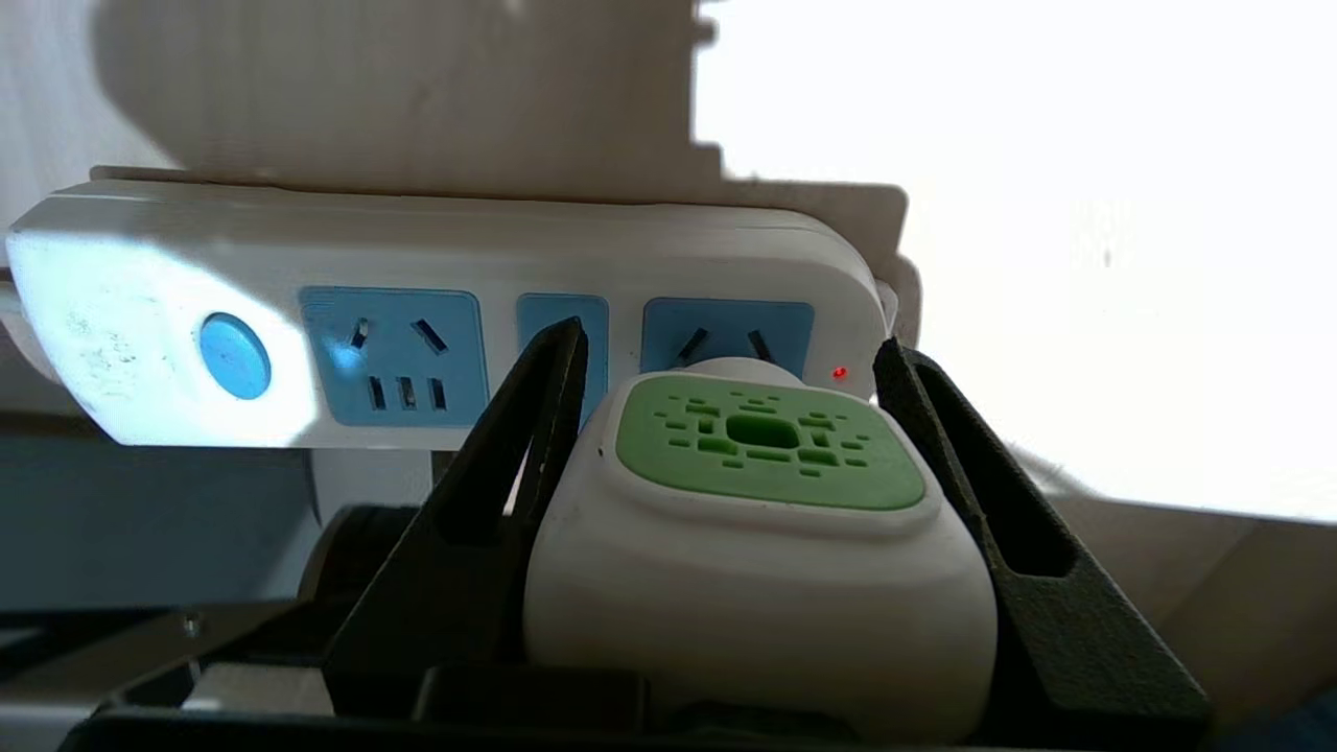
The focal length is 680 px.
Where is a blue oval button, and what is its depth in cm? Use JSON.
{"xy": [234, 353], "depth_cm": 14.6}
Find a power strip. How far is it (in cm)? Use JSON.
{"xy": [262, 316], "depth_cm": 14.2}
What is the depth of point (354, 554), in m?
0.40
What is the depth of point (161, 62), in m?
0.15
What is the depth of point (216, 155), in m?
0.16
